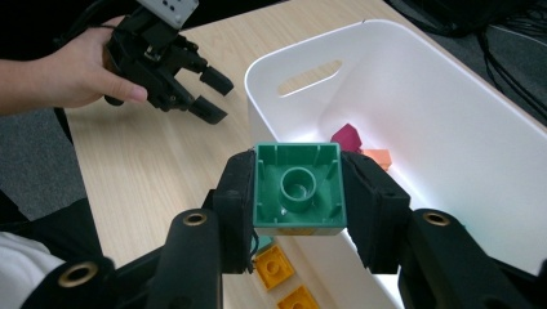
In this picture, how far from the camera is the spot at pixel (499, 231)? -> 270 mm.
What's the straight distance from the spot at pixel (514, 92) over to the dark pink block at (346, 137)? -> 1536 mm.
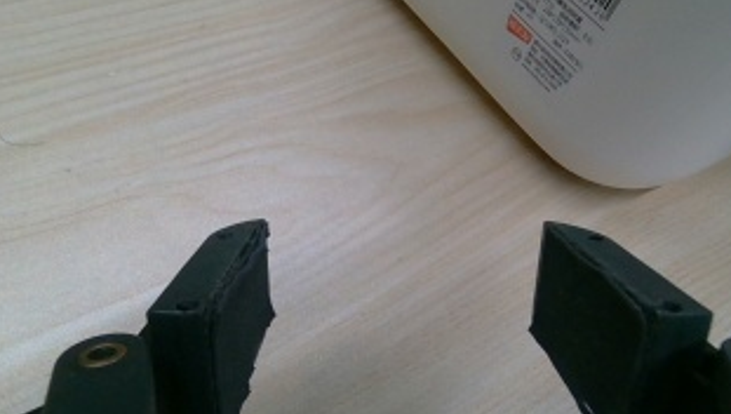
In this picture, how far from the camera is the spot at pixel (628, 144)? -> 140 mm.
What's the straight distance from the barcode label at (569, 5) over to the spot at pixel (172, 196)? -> 116 mm.
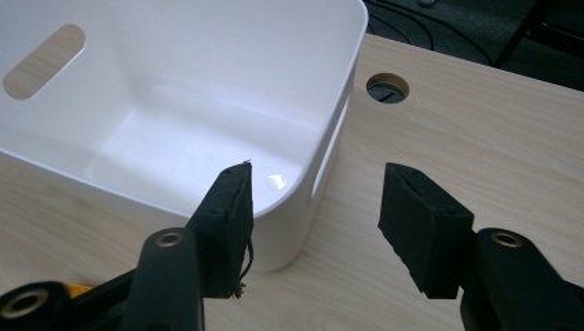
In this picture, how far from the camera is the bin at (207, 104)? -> 333 mm.
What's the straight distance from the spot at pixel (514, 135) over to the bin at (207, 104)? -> 330 mm.
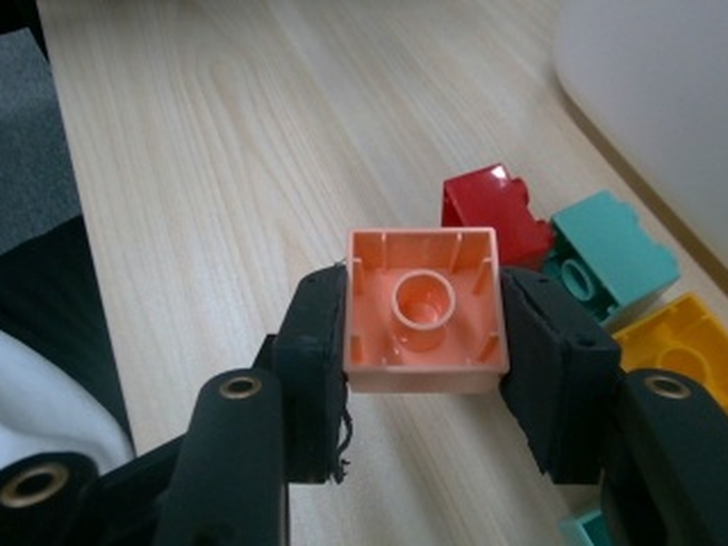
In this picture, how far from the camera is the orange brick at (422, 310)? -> 109 mm.
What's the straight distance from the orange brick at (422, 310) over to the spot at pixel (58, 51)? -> 237 mm.
